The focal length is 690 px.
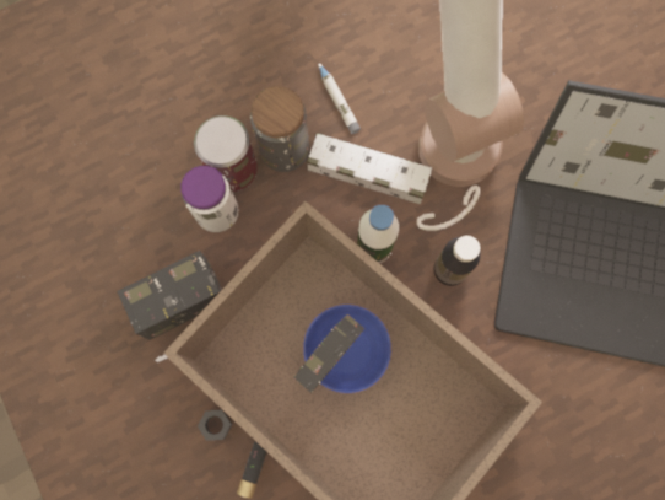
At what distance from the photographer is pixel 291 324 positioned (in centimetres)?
96.2

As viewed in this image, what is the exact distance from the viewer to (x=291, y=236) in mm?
908

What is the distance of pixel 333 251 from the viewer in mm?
955

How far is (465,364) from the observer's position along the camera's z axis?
3.001 feet

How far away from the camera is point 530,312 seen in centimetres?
95.7

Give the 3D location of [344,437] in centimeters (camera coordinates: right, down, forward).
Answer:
(1.6, 25.3, 92.6)

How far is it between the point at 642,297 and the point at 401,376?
1.157 ft

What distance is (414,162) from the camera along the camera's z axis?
986 mm

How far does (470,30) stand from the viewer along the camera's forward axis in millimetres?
768

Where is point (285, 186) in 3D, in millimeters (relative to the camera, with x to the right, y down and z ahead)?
(-70, -94, 1014)

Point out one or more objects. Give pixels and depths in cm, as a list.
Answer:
- bowl (360, 356): 94.8 cm
- nut (205, 423): 91.4 cm
- box (368, 168): 98.3 cm
- battery (252, 471): 89.9 cm

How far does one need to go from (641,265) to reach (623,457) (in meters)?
0.263

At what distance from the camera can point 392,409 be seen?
3.067ft

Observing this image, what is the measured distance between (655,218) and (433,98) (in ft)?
1.234

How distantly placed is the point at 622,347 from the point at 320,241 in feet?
1.437
